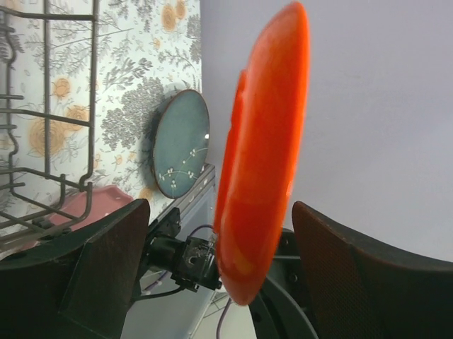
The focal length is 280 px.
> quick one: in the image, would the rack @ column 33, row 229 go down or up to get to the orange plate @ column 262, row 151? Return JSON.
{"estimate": "up"}
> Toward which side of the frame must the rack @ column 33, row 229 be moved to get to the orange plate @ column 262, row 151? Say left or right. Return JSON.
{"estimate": "right"}
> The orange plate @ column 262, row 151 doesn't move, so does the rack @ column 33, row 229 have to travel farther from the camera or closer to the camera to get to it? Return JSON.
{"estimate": "closer"}
